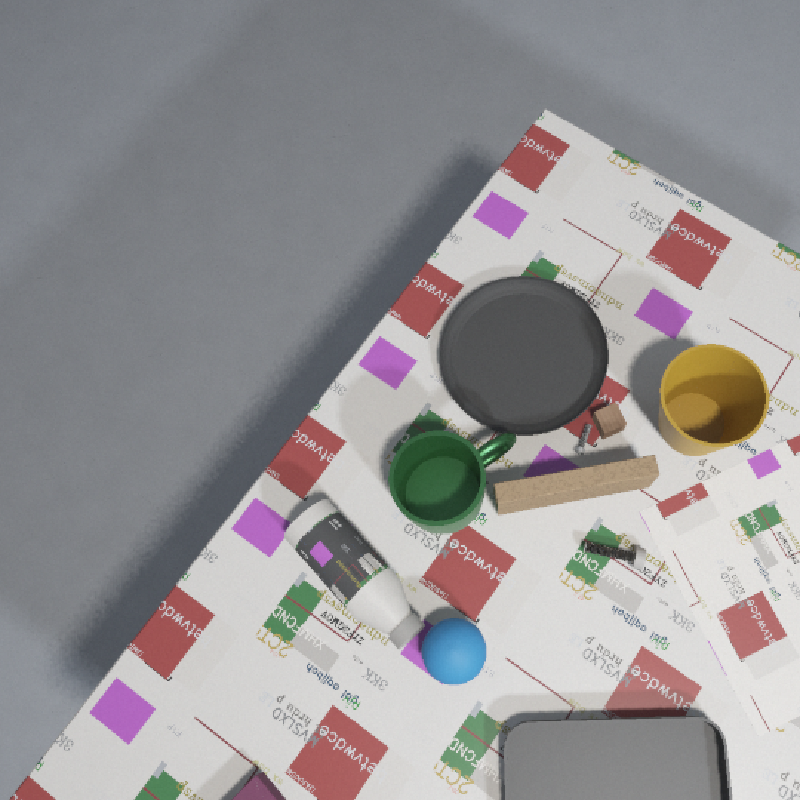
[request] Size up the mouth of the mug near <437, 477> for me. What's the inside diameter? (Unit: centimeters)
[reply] ~7.3 centimetres
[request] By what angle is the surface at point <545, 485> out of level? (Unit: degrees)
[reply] ~1°
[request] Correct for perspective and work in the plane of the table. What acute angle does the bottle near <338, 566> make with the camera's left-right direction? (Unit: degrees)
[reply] ~48°
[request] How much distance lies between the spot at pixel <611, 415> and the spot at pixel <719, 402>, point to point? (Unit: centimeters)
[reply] ~10.4 centimetres
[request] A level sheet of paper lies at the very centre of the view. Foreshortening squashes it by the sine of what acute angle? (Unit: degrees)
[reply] ~72°
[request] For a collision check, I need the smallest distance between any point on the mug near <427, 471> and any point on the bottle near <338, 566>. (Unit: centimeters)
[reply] ~4.0 centimetres
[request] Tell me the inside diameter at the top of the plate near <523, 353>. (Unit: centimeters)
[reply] ~15.7 centimetres
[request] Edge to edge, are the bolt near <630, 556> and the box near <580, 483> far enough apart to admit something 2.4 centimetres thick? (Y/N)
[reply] Y
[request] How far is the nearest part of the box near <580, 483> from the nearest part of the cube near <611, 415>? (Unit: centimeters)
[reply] ~3.4 centimetres
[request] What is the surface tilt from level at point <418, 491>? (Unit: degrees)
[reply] ~0°
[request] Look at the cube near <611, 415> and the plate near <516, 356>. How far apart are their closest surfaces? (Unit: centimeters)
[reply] ~0.7 centimetres
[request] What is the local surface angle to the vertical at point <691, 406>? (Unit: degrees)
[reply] ~90°
